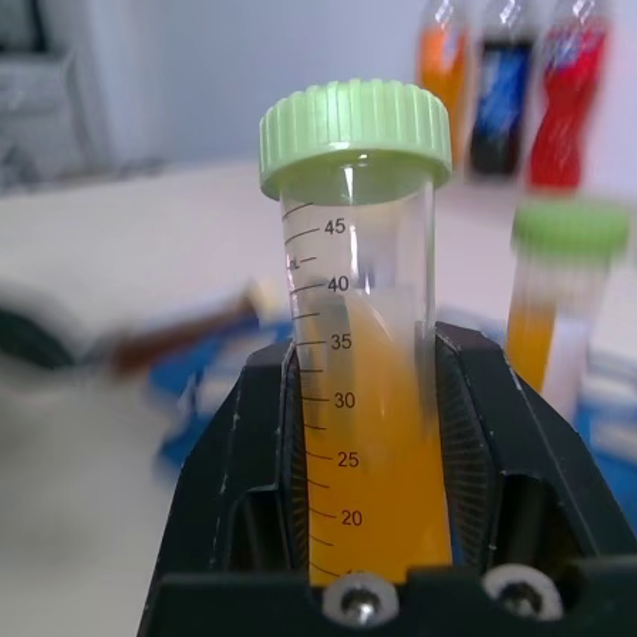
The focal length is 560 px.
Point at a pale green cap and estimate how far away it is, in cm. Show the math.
Location: (329, 121)
Edge pixels: (260, 143), (449, 128)
Span in the image = sqrt((449 - 260)^2 + (143 - 128)^2) = 190 px
Physical span: about 3.1 cm
Depth = focal length * physical span / span in the image = 560 * 3.1 / 190 = 9.1 cm
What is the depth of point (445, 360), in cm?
9.2
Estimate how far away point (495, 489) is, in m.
0.07
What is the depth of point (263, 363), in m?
0.09
